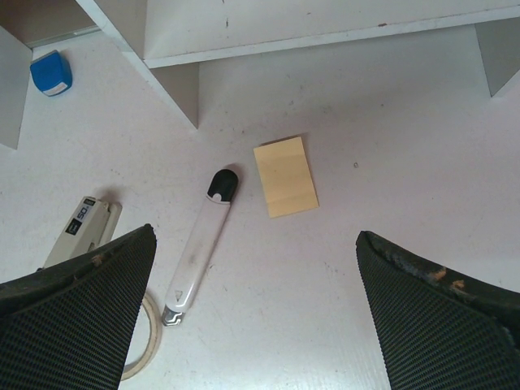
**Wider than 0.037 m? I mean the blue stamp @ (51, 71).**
Yes.

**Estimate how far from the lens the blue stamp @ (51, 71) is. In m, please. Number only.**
0.406

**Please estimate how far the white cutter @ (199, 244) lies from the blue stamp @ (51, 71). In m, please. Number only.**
0.302

